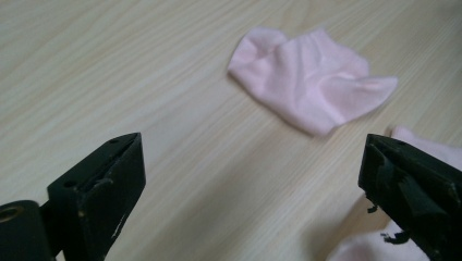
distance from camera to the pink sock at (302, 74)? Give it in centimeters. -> It's roughly 20.4 centimeters from the lens.
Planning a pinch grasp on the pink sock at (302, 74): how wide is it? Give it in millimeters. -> I'd say 122 millimeters.
